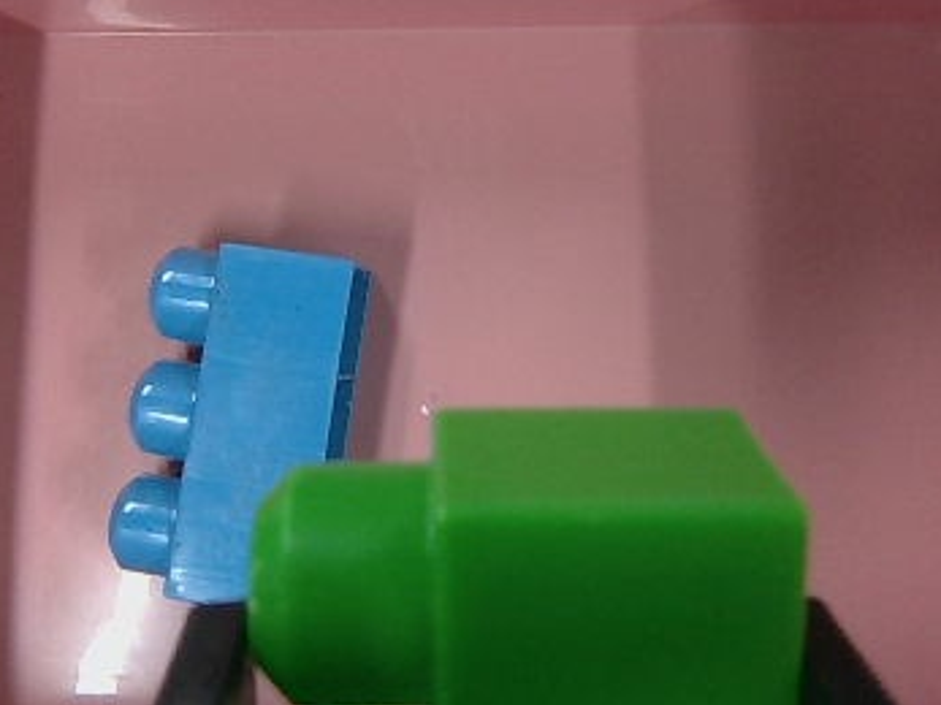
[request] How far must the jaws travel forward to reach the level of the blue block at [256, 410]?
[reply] 17 centimeters
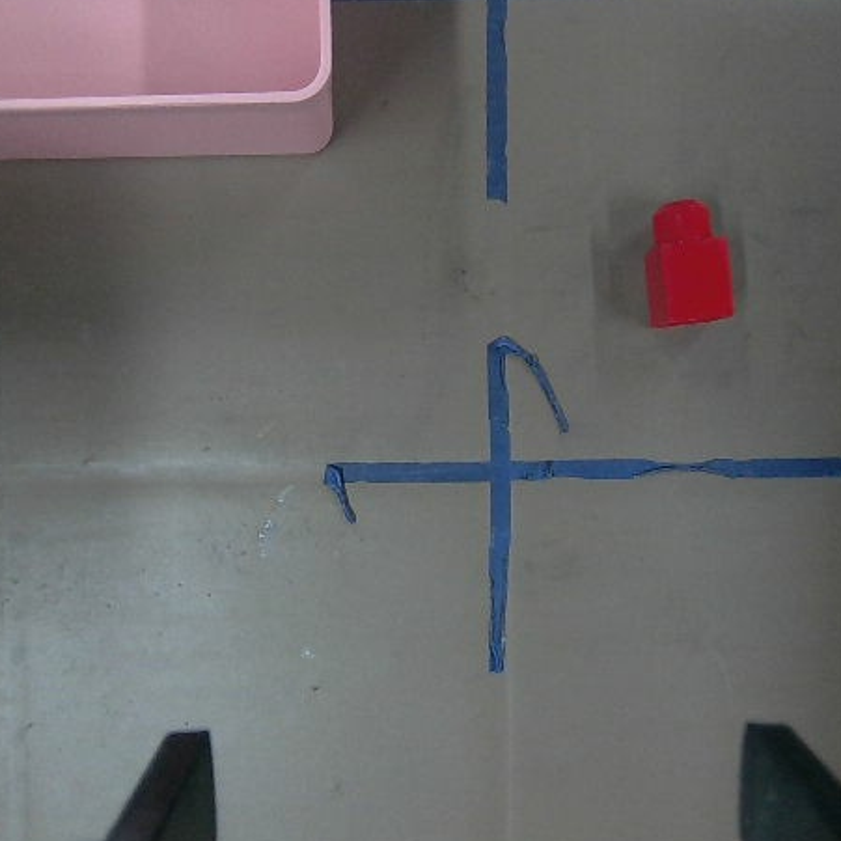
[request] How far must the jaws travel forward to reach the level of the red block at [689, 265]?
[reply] 25 centimeters
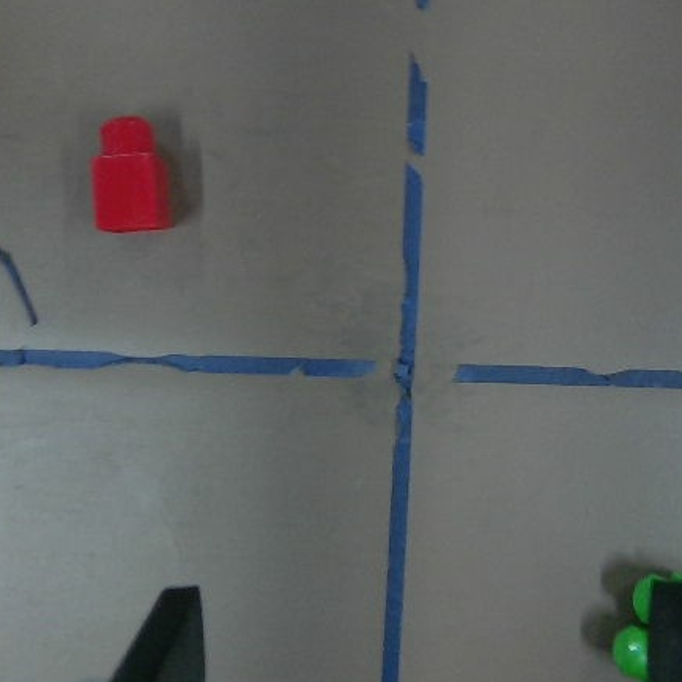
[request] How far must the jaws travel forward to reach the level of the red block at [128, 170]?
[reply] 22 centimeters
